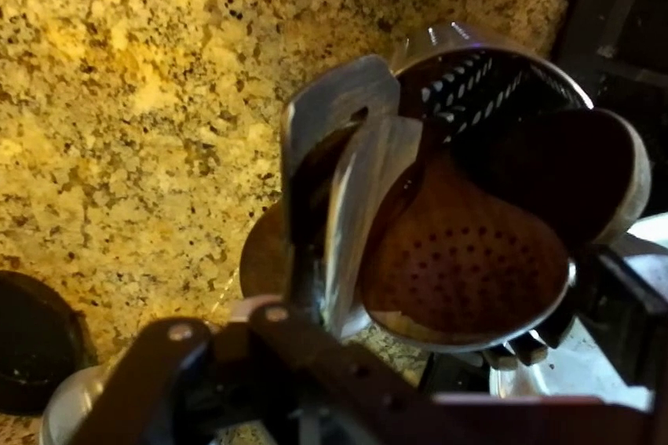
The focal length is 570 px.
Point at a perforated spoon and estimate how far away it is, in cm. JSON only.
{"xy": [468, 272], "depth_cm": 23.3}
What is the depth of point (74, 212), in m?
0.51
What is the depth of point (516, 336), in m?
0.22
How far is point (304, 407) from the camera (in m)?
0.10
